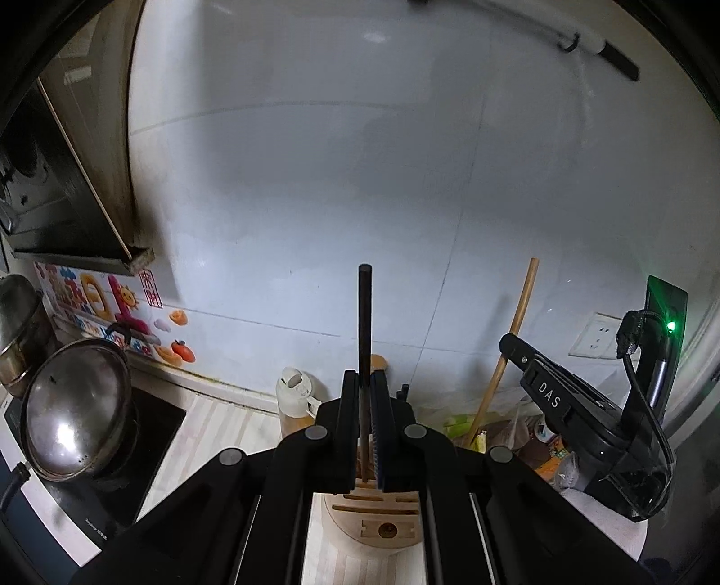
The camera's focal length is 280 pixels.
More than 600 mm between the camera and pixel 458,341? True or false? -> False.
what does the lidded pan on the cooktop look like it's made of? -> shiny metal, maybe steel
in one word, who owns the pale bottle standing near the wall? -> unknown
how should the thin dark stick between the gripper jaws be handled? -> keep a steady, gentle grip on it so it doesn't slip or snap.
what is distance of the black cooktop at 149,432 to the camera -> 387 mm.
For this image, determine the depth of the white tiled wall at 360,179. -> 254 mm.
